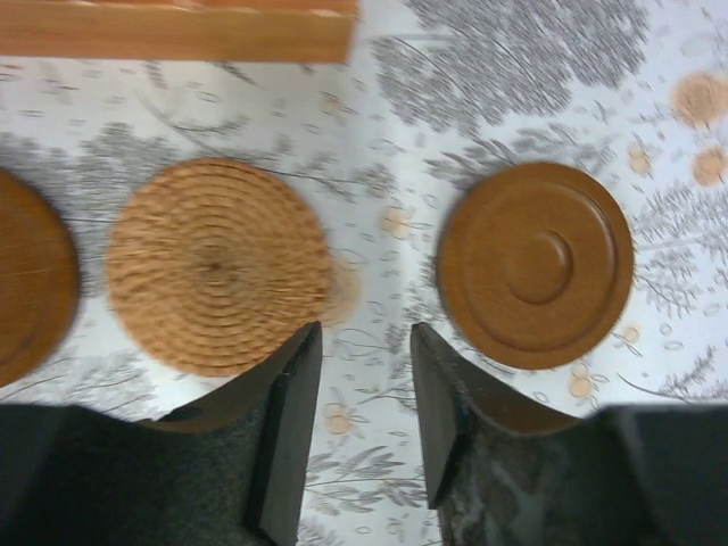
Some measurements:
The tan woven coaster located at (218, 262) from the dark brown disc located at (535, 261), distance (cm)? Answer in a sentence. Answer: That's roughly 16.2 cm.
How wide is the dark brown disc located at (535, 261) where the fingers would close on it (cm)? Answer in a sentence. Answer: I'd put it at 10.7 cm.
